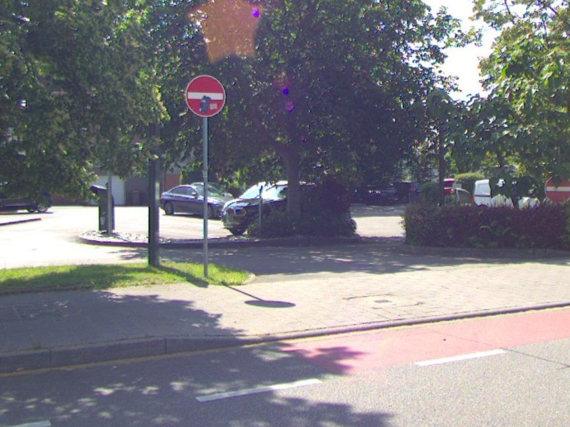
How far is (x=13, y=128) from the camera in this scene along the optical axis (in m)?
7.59

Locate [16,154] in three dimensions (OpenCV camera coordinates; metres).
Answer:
(-3.58, -0.77, 9.18)

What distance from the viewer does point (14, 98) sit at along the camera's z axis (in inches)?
325

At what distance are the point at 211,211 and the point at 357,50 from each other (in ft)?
45.5

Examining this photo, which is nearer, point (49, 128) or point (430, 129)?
point (49, 128)

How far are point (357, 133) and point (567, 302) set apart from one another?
36.3ft

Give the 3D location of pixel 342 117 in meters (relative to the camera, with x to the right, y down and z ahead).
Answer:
(1.52, -2.43, 17.57)

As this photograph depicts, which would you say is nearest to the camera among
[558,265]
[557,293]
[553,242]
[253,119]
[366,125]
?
[557,293]

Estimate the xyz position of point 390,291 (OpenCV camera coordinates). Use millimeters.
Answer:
(1419, 1004, 9078)

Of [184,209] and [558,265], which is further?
[184,209]

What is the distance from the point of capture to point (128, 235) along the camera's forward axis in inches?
742

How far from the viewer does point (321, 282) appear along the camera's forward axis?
380 inches

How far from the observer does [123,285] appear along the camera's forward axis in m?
8.84

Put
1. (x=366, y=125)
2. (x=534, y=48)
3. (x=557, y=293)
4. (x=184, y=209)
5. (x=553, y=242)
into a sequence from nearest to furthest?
(x=557, y=293), (x=553, y=242), (x=534, y=48), (x=366, y=125), (x=184, y=209)

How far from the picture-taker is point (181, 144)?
17.4m

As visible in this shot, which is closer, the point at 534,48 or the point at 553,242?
the point at 553,242

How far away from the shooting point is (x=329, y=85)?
2028 cm

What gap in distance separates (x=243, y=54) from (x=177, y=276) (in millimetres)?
12382

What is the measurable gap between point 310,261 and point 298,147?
887 cm

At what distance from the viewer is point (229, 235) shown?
19.4 meters

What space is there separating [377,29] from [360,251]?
6.97 metres

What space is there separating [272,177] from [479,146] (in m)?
9.43

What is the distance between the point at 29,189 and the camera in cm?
921
